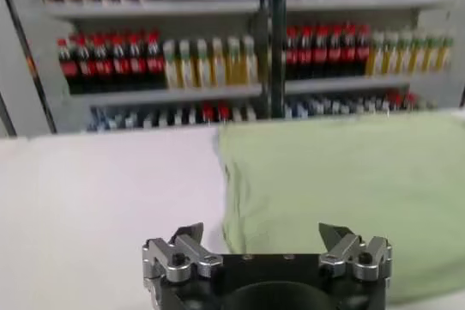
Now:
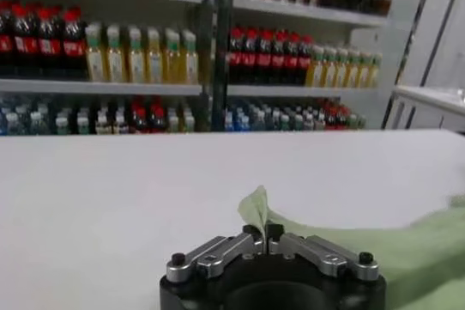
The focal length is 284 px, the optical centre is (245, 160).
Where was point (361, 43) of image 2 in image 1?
[430, 24]
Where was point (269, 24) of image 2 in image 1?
[326, 19]
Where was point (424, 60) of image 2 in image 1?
out of view
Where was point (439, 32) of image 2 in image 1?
out of view
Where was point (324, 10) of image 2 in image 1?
out of view
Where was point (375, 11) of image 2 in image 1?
out of view
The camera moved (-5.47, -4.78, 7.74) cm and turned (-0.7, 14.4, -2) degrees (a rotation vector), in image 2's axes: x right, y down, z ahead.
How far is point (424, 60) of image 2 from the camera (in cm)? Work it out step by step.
In image 1: out of view, so can't triangulate
Estimated depth ≈ 231.3 cm
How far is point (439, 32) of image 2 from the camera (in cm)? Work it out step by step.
In image 1: out of view, so can't triangulate
Estimated depth ≈ 223.1 cm
